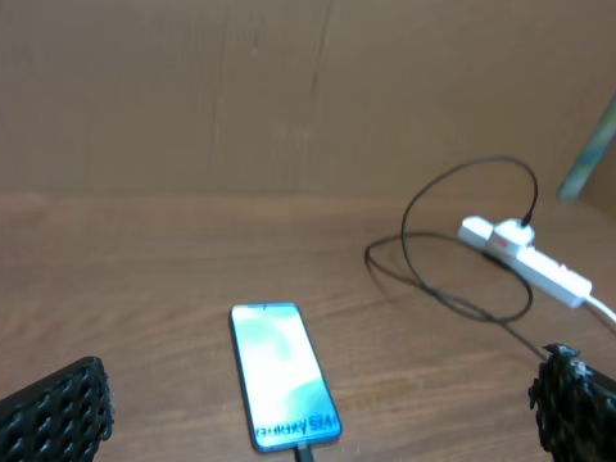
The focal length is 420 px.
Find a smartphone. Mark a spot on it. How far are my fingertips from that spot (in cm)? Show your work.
Where the fingertips would meet: at (306, 379), depth ≈ 9.5 cm
Smartphone: at (288, 397), depth ≈ 36.2 cm
Forward = object depth − fingertip depth = 36.2 − 9.5 = 26.7 cm
Right of the fingertips ≈ -1.8 cm
Down from the fingertips ≈ 11.0 cm
Distance = √(forward² + right² + down²) = √(26.7² + (-1.8)² + 11.0²) = 28.9 cm
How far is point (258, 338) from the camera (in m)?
0.411
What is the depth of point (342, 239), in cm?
62.2
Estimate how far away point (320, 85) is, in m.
0.635
